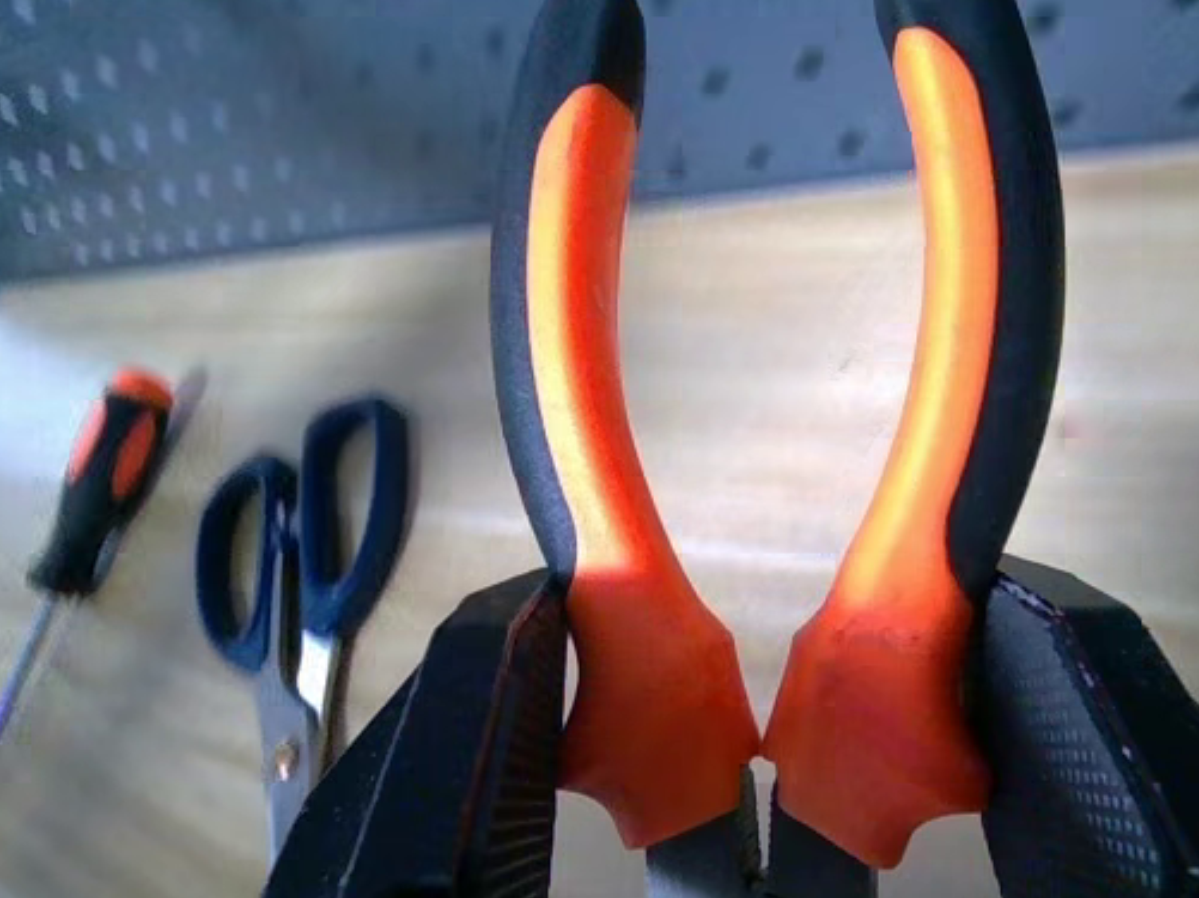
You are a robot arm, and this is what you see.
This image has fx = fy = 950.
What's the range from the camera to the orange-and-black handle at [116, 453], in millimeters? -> 345 mm.
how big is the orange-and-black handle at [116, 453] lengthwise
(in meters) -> 0.088 m.
